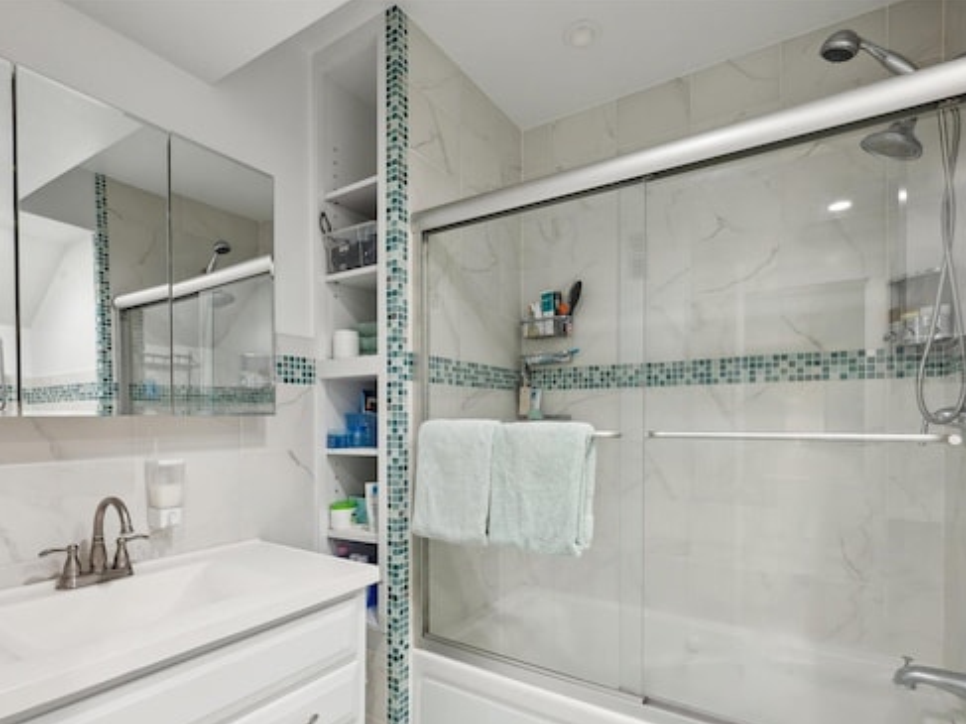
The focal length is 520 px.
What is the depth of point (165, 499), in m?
1.345
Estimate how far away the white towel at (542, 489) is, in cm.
142.0
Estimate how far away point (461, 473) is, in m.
1.551
